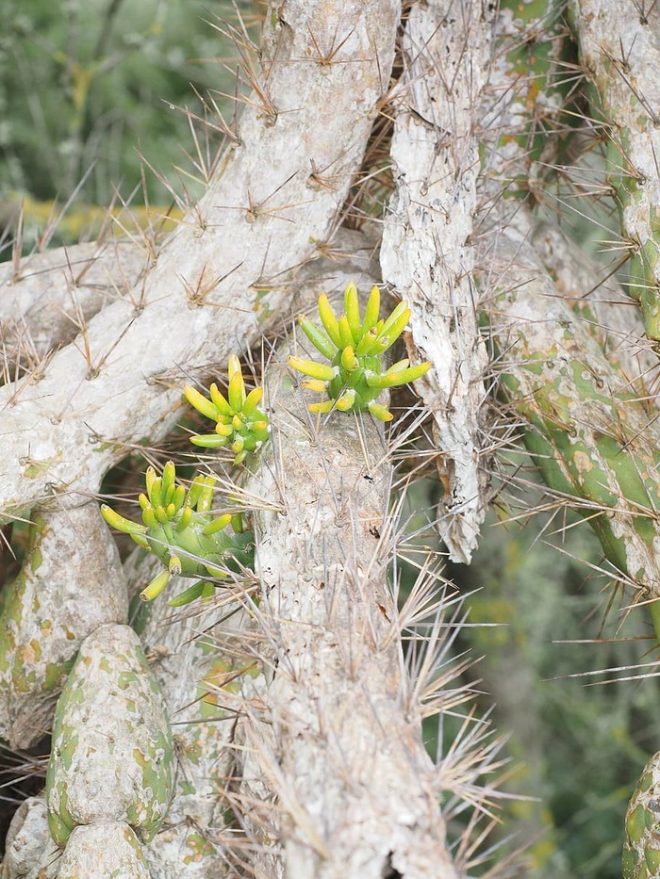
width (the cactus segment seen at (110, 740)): 1.6 inches
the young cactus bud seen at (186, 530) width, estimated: 2.1 inches
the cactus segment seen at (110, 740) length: 2.6 inches
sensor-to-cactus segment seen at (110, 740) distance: 17.6 inches
